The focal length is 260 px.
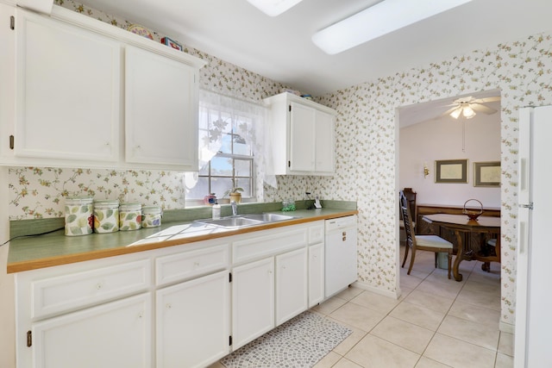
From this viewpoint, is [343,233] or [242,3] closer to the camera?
[242,3]

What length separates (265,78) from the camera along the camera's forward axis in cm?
293

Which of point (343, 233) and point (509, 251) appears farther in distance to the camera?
point (343, 233)

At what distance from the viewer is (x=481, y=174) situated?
4926 mm

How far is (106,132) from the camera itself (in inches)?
60.9

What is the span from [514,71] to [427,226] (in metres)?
3.76

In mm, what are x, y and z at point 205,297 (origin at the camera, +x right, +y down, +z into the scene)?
(-451, 730, 1645)

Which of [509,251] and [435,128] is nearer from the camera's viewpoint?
[509,251]

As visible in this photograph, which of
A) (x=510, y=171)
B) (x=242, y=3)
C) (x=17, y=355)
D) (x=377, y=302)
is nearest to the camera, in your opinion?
(x=17, y=355)

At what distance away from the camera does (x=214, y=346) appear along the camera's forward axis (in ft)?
5.55

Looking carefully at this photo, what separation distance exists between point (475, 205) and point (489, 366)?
4153 mm

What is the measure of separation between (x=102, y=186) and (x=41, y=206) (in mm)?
336

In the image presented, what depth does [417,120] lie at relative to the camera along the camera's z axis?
17.5 ft

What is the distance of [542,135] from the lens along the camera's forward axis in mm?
1412

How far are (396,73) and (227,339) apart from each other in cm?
303

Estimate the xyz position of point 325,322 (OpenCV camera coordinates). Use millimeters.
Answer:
(457, 1279, 2361)

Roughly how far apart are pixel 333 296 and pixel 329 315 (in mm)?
431

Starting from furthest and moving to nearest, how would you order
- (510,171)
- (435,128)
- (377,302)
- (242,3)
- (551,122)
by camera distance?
(435,128) > (377,302) > (510,171) > (242,3) > (551,122)

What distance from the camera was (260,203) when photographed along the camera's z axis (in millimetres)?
2863

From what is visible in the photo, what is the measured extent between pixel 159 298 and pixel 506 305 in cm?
278

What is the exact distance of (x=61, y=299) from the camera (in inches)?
45.1

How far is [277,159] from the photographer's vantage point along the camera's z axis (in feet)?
9.29

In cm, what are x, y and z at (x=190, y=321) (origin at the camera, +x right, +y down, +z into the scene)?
(-53, 84, 157)
